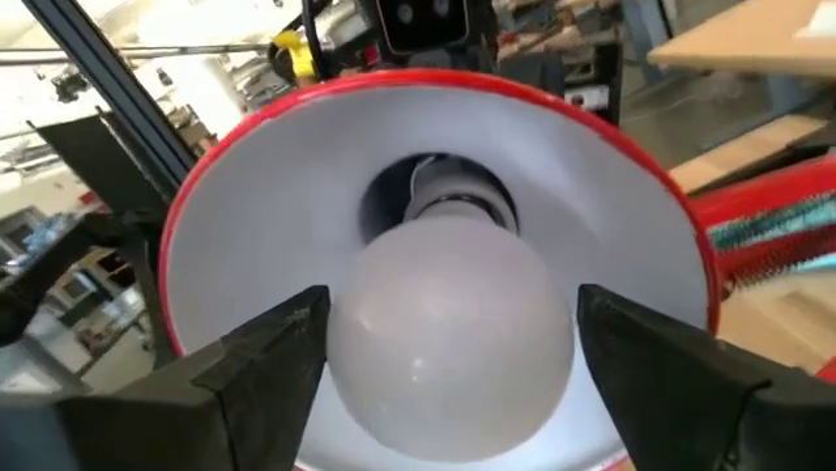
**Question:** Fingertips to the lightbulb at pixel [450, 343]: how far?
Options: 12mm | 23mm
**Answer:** 23mm

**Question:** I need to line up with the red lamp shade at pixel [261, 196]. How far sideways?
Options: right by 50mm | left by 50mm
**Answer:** left by 50mm

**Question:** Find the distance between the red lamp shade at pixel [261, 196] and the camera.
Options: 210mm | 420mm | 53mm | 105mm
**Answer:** 105mm

